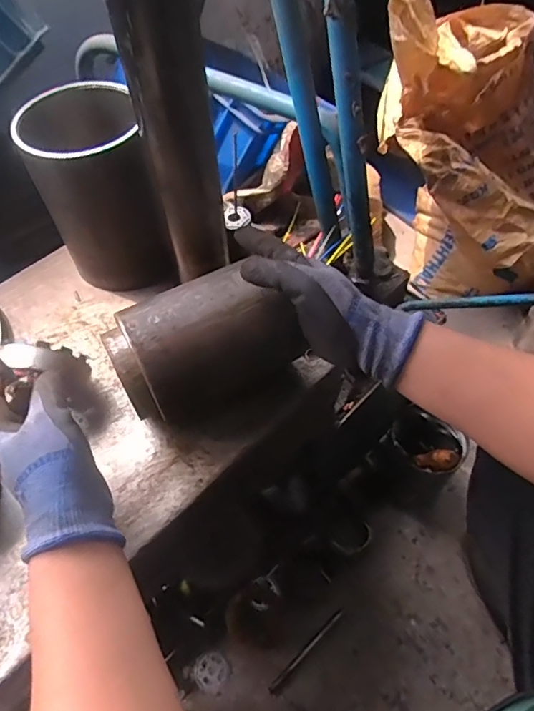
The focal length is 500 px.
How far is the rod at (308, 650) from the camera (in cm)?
76.6
